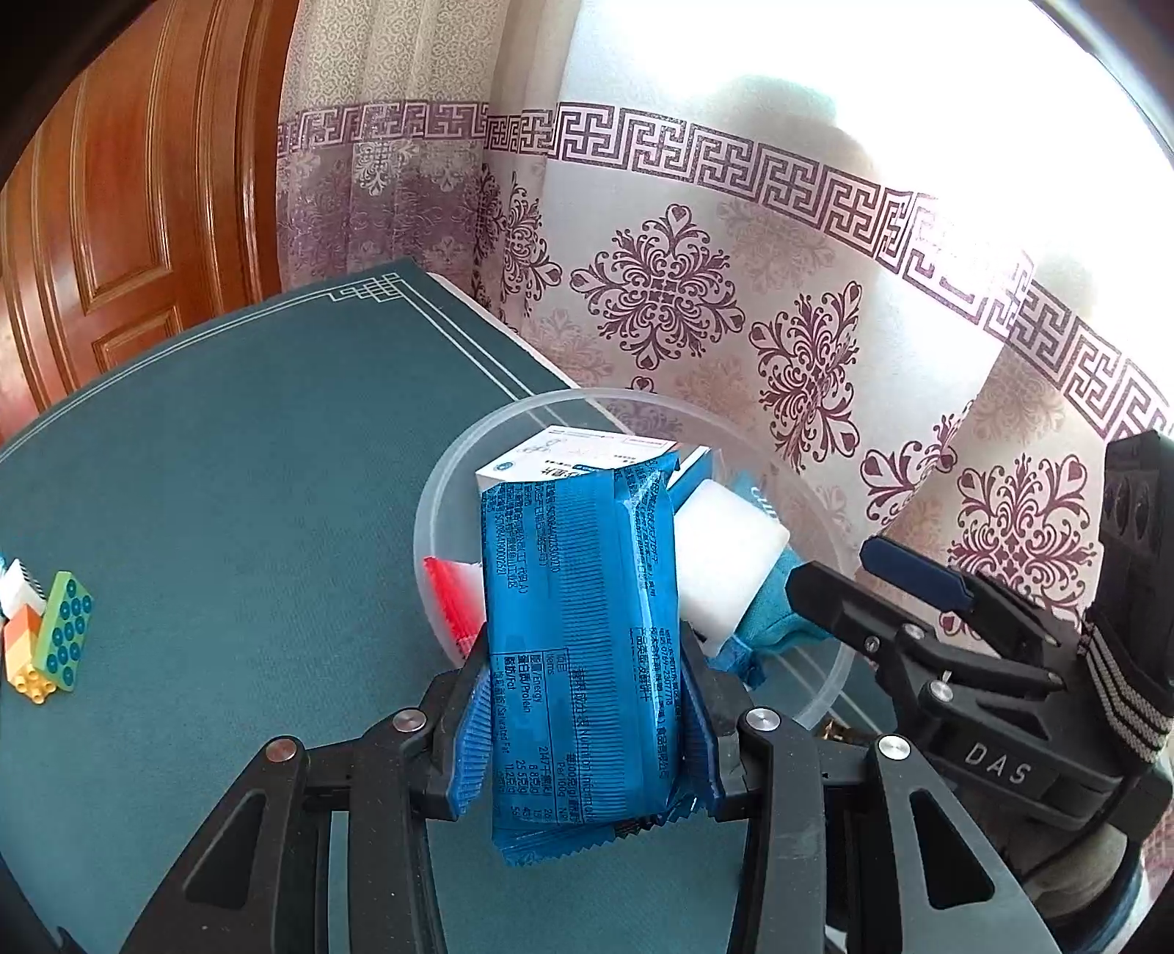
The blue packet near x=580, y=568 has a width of 42 mm.
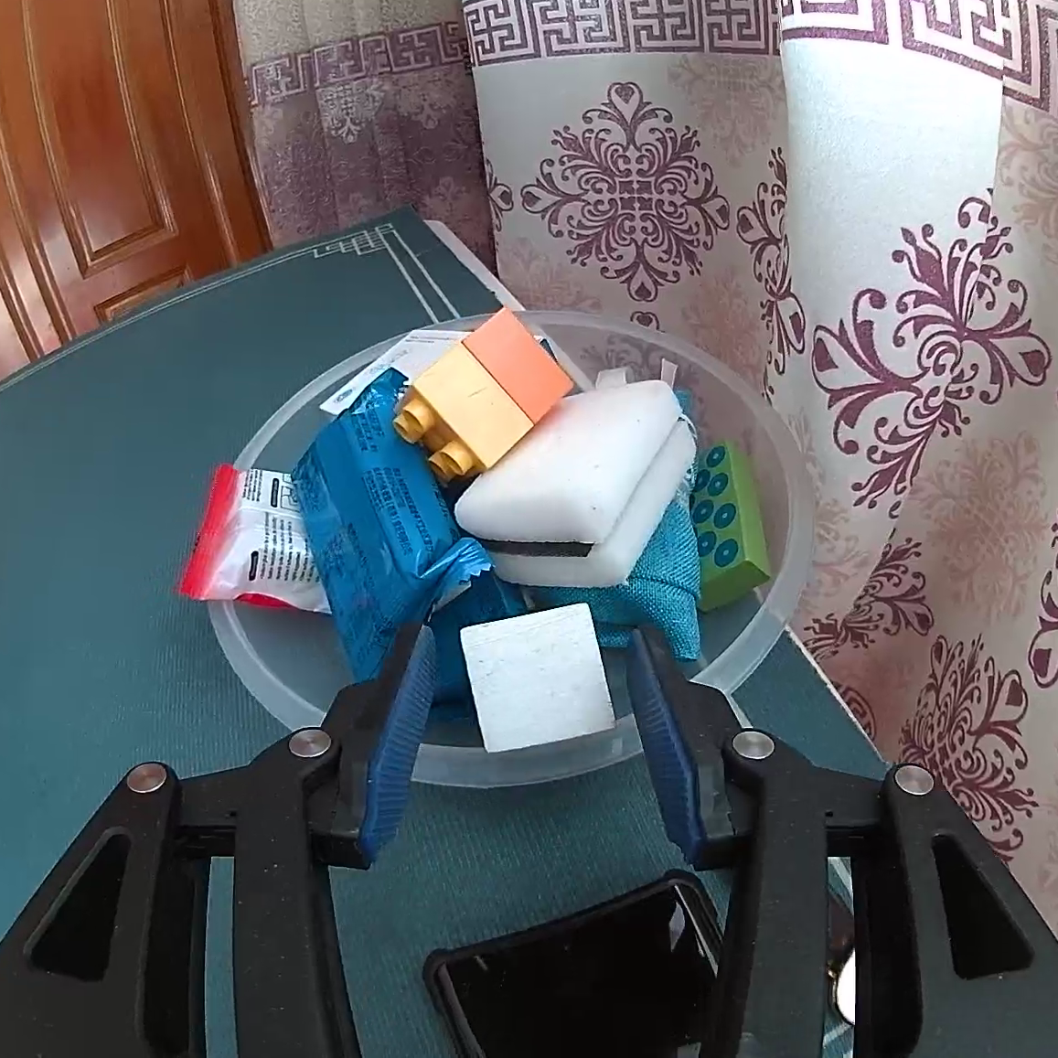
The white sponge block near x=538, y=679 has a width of 29 mm.
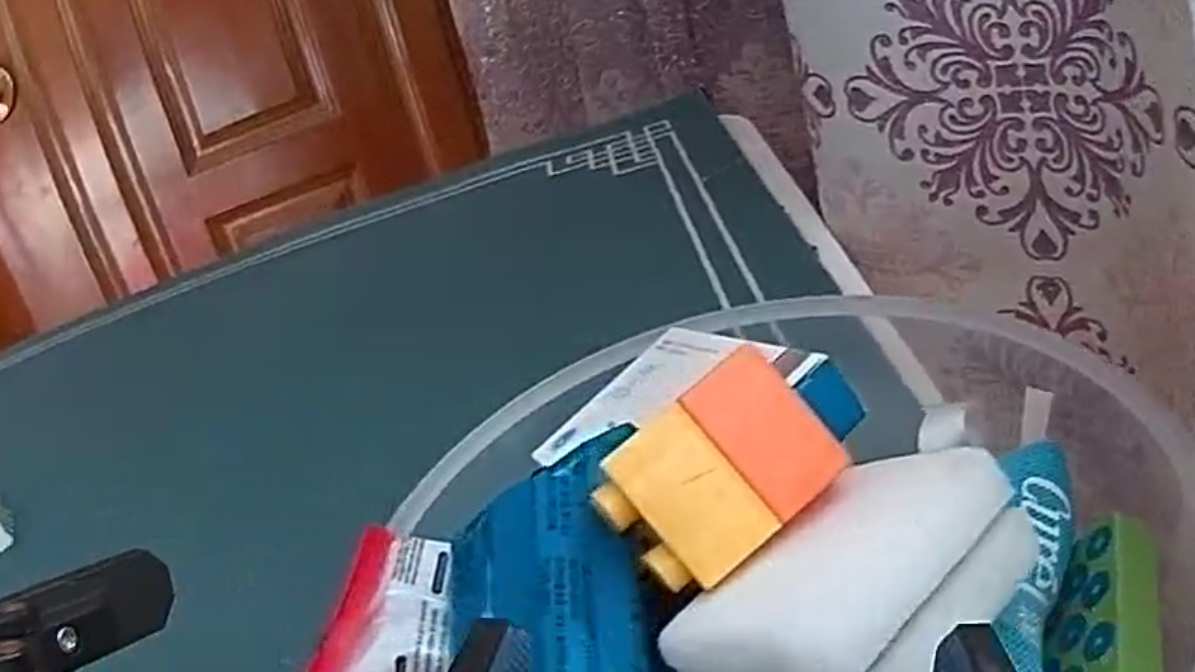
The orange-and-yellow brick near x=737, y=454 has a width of 39 mm.
